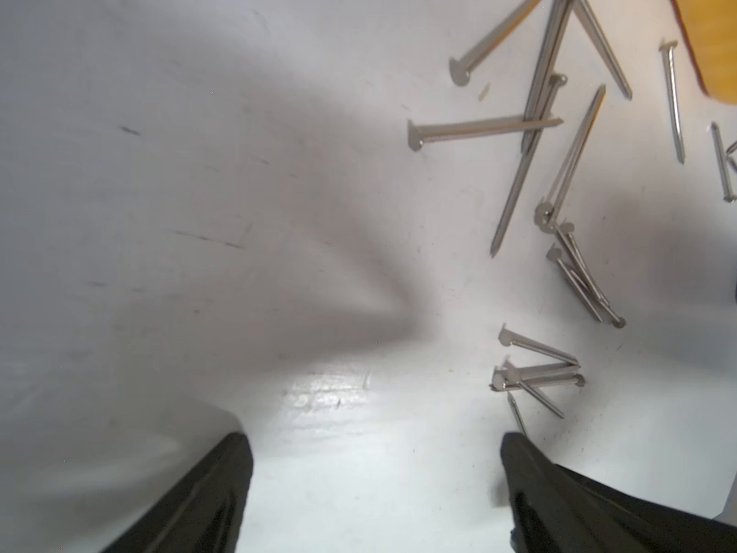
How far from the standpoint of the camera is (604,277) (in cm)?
17.7

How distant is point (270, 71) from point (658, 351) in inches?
12.26

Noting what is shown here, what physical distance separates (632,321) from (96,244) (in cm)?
27.7

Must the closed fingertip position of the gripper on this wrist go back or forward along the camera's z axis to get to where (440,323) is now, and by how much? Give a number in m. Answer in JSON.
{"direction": "forward", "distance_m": 0.030}

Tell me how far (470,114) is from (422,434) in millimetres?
123

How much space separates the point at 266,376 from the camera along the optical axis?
0.098 metres

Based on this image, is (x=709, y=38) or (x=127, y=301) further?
(x=709, y=38)

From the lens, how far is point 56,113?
6.6cm

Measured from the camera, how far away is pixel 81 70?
2.63 inches

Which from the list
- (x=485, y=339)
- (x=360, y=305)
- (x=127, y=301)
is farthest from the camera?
(x=485, y=339)

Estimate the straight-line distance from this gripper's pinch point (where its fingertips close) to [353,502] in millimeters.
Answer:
45

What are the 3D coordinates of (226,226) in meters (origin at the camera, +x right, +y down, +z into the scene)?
(-0.038, -0.013, 0.085)

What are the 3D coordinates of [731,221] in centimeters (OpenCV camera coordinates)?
(31.0, -4.4, 25.3)

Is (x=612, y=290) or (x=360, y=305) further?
(x=612, y=290)

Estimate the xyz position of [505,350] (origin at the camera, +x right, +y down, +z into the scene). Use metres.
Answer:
(0.067, 0.033, 0.148)

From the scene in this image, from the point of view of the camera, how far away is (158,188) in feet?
0.251

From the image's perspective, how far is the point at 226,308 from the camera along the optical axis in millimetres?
89

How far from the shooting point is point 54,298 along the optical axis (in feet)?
0.237

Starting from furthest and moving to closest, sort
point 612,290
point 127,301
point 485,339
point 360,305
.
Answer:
point 612,290, point 485,339, point 360,305, point 127,301

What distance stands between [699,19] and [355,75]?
19.8 cm

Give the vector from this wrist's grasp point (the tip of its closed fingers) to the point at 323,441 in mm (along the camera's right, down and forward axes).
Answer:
(-19, 6, 16)

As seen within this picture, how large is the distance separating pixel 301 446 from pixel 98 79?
109mm

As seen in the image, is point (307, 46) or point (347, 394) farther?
point (347, 394)

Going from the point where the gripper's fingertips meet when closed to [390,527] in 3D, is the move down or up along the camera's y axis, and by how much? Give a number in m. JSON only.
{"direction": "down", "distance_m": 0.053}

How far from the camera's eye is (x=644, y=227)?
188mm

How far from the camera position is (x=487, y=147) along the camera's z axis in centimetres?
11.9

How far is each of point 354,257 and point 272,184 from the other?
0.108 feet
